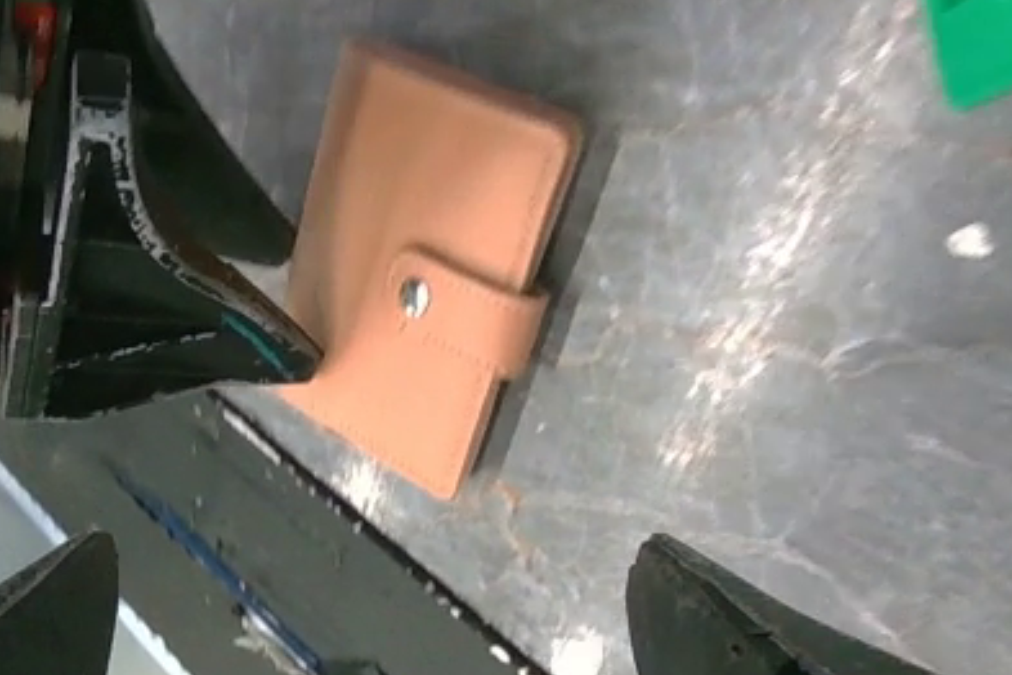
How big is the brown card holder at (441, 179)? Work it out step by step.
Actual span ≈ 10.7 cm
Edges: (376, 460), (467, 77)
Span in pixels = √((467 − 376)² + (460 − 77)²) = 394 px
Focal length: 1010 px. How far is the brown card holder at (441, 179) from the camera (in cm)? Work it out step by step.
Distance from the camera = focal length × actual span / span in pixels = 1010 × 10.7 / 394 = 27.4 cm
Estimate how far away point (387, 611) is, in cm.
32.4
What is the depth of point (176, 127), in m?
0.27
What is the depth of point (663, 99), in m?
0.23
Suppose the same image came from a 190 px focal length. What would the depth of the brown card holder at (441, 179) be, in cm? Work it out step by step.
Distance from the camera = focal length × actual span / span in pixels = 190 × 10.7 / 394 = 5.2 cm
